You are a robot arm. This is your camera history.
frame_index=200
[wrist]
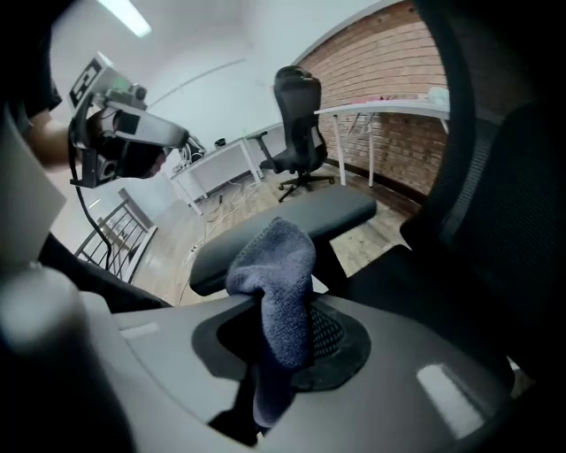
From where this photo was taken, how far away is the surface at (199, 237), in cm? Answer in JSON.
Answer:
{"answer_cm": 148.6}
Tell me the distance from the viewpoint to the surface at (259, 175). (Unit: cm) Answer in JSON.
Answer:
{"answer_cm": 219.2}
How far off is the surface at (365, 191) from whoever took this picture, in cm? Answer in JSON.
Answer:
{"answer_cm": 111.5}
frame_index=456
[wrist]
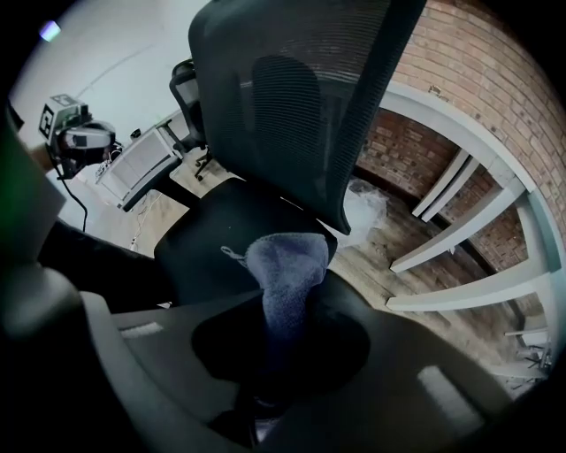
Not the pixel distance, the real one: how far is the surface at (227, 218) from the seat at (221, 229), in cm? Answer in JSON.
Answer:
{"answer_cm": 4.1}
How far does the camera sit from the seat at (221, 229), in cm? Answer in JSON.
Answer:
{"answer_cm": 37.2}
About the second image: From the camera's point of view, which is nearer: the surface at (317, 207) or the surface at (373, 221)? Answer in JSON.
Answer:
{"answer": "surface at (317, 207)"}
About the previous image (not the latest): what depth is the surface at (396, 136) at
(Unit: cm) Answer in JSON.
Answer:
{"answer_cm": 72.0}
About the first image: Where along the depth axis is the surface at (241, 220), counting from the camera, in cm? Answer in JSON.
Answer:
{"answer_cm": 142.9}
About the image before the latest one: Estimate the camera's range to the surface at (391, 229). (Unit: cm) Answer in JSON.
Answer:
{"answer_cm": 76.3}
